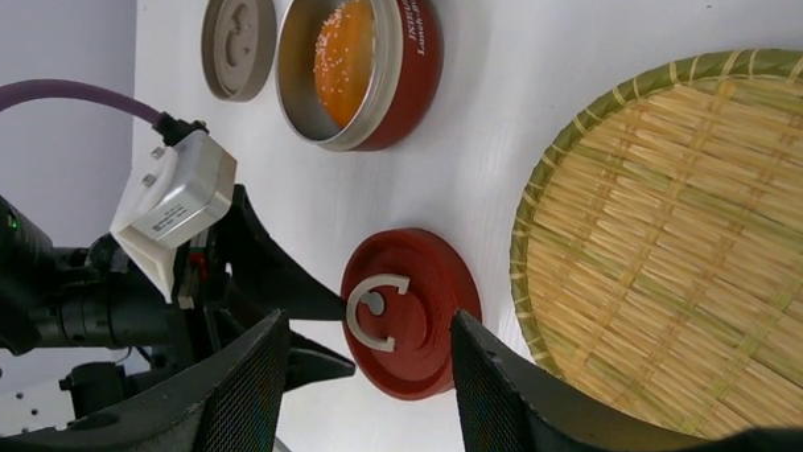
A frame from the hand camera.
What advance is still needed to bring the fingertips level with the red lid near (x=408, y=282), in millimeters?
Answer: Around 120 mm forward.
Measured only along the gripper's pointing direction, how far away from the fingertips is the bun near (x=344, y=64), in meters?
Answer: Approx. 0.206 m.
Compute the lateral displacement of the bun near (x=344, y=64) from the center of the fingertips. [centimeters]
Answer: About 1.8 cm left.
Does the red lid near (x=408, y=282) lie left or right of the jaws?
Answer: Right, I think.
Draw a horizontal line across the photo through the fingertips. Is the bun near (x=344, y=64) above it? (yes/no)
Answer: Yes.
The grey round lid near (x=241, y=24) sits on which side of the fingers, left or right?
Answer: From what I can see, left.
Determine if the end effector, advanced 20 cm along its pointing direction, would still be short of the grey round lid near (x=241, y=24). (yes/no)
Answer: yes
